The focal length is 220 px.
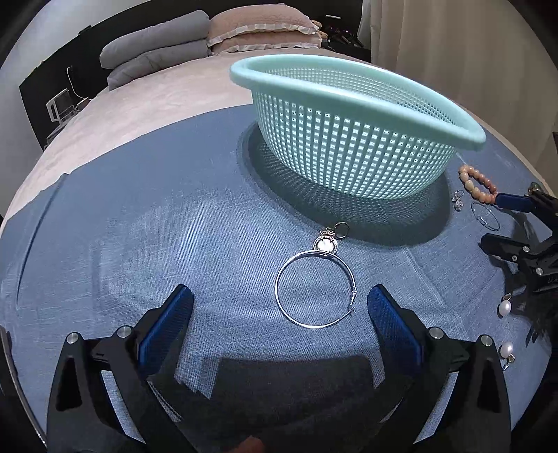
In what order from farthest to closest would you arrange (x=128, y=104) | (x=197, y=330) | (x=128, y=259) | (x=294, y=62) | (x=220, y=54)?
(x=220, y=54) > (x=128, y=104) > (x=294, y=62) > (x=128, y=259) > (x=197, y=330)

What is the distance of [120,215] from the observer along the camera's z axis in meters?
0.134

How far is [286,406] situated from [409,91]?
29.7 centimetres

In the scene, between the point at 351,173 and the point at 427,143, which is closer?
the point at 427,143

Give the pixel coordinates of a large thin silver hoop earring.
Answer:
(315,289)

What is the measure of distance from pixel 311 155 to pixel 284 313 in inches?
3.52

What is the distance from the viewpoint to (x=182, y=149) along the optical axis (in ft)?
0.604

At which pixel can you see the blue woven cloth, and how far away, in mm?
(139, 226), 127 mm

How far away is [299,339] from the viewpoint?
0.088 meters

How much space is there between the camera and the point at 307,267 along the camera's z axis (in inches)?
4.37

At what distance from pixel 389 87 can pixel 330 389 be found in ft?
0.946

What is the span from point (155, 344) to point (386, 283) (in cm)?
11.5

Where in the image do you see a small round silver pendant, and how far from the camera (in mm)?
[326,244], 120 mm

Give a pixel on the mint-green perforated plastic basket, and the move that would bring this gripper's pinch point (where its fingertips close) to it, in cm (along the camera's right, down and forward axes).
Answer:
[352, 139], offset (3.8, -7.9, -3.2)

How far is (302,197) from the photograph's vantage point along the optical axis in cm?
14.2

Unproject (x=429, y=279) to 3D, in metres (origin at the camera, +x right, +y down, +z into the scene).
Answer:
(0.093, 0.032, 0.104)

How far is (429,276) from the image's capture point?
10.5 cm

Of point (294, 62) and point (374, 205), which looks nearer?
point (374, 205)

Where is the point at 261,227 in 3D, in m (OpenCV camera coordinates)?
(-0.009, 0.000, 0.127)

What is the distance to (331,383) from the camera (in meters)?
0.074

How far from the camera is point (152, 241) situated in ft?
0.394
